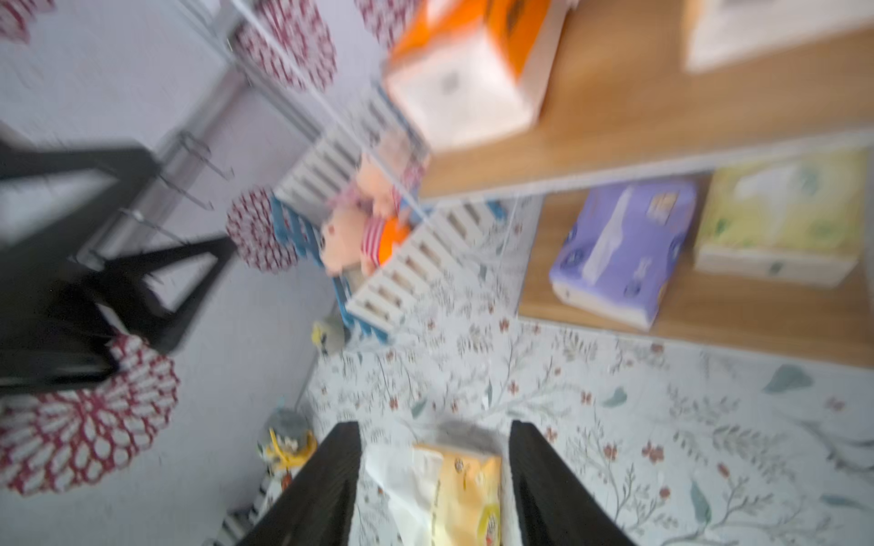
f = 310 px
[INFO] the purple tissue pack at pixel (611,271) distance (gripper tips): 297 mm
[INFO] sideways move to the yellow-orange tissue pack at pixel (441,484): right by 7 mm
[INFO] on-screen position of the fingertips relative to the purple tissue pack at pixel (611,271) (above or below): below
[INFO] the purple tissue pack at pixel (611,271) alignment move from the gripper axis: right by 185 mm, then down by 59 mm
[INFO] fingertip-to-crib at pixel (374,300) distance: 423 mm
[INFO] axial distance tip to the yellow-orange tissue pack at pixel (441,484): 129 mm
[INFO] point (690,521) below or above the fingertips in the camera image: below
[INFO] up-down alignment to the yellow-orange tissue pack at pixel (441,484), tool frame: down by 244 mm
